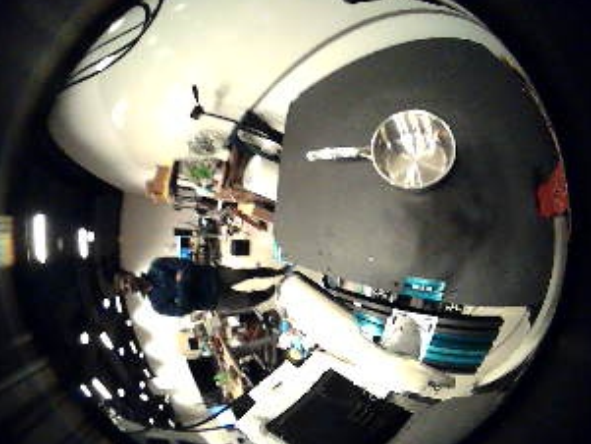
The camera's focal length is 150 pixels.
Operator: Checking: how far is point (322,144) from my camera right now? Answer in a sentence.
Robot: It's roughly 538 mm from the lens.
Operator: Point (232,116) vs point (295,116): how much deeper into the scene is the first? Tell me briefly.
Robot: About 247 mm further away.
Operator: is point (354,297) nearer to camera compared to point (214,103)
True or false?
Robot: True.
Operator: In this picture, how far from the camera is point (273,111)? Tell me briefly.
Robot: About 909 mm from the camera.
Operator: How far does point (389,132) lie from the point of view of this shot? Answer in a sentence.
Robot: Its depth is about 289 mm.
